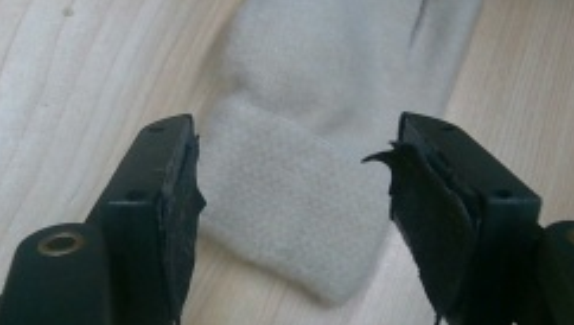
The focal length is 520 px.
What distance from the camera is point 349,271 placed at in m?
0.188

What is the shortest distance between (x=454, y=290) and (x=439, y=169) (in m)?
0.021

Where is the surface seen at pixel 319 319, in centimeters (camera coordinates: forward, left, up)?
(18.6, -1.1, -5.6)

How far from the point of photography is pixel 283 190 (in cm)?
18.8

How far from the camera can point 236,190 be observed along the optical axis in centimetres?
18.2

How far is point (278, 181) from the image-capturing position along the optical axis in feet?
0.615

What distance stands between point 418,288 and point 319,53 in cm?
9.6

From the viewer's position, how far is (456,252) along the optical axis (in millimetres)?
85

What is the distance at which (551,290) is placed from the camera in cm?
7.1

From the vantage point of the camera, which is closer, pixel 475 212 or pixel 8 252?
pixel 475 212

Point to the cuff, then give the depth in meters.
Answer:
(295, 226), 0.186 meters

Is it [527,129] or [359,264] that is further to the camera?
[527,129]

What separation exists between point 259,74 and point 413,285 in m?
0.098

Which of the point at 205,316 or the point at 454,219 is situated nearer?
the point at 454,219

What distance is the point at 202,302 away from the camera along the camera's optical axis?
0.589ft

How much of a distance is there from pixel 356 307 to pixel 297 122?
71mm

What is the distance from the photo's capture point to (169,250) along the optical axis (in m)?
0.082

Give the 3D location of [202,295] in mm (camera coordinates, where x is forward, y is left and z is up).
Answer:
(180, 30, -47)
